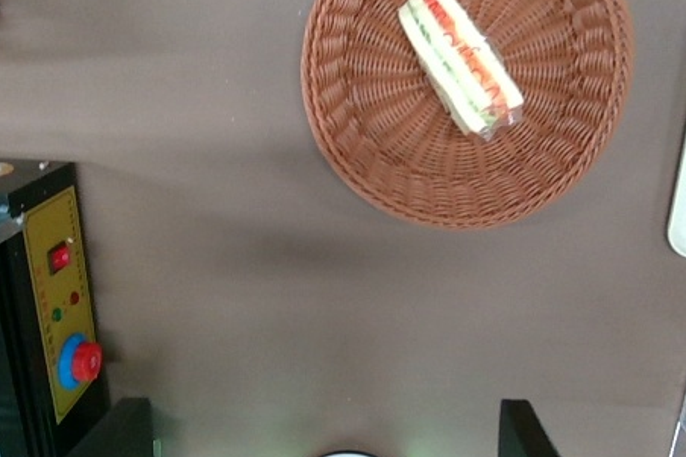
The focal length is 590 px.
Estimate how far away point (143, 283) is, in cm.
66.8
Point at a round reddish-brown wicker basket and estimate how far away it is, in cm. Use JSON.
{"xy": [357, 137], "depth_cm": 58.1}
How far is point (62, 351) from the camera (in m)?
0.601
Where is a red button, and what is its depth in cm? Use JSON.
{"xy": [59, 257], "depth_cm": 59.4}
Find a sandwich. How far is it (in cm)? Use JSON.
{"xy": [460, 59], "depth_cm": 48.3}
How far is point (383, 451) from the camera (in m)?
0.736
